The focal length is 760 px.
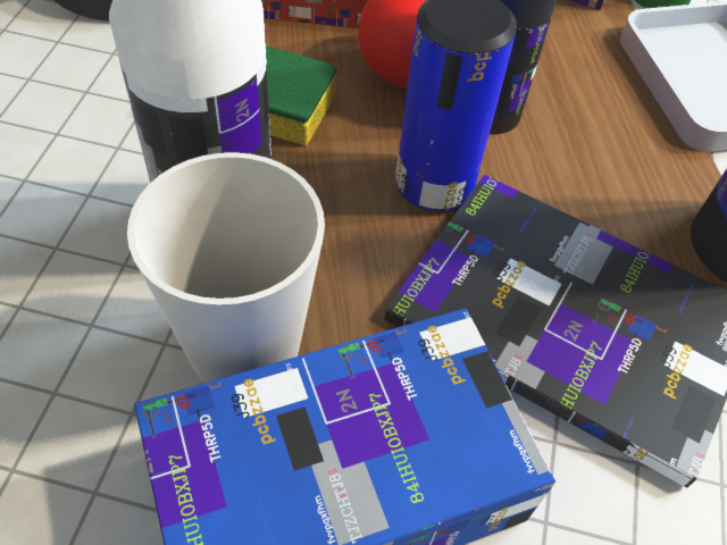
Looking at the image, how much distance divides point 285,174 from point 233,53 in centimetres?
5.9

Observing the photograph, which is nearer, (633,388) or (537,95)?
(633,388)

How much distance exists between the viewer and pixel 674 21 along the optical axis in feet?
2.024

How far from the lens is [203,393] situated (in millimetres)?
349

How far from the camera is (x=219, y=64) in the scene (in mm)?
340

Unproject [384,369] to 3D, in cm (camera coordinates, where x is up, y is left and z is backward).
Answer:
(-4.6, -1.0, -36.2)

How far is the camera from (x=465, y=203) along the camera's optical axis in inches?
19.10

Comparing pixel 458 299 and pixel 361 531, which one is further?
pixel 458 299

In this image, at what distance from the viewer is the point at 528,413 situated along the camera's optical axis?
16.48 inches

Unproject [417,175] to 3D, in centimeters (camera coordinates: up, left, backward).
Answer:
(6.0, -3.3, -47.0)

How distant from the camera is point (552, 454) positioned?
405 millimetres

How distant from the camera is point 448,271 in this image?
0.453m

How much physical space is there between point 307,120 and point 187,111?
15.6cm

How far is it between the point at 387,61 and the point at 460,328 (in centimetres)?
22.8

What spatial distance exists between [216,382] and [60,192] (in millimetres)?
213

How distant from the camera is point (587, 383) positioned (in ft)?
1.362

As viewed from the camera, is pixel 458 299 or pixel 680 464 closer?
pixel 680 464
